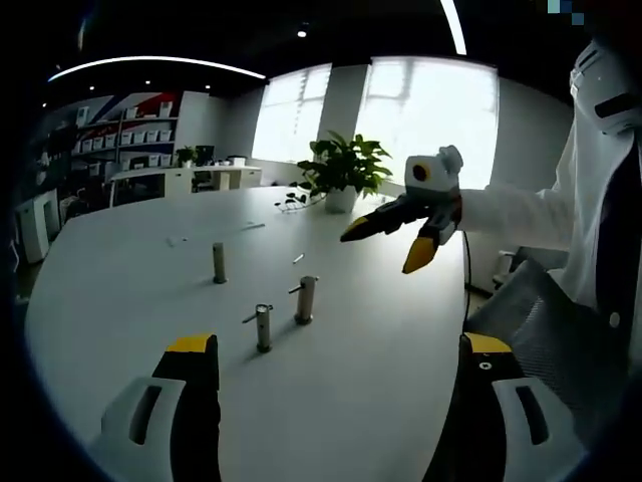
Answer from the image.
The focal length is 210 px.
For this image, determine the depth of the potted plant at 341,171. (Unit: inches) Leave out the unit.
33.3

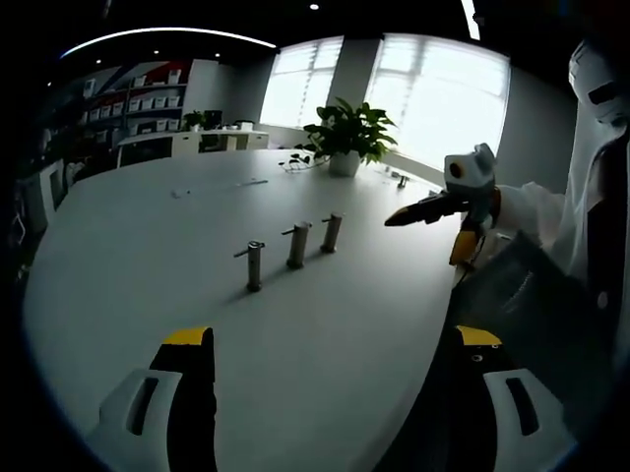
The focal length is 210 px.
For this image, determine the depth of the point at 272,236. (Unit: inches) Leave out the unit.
13.8

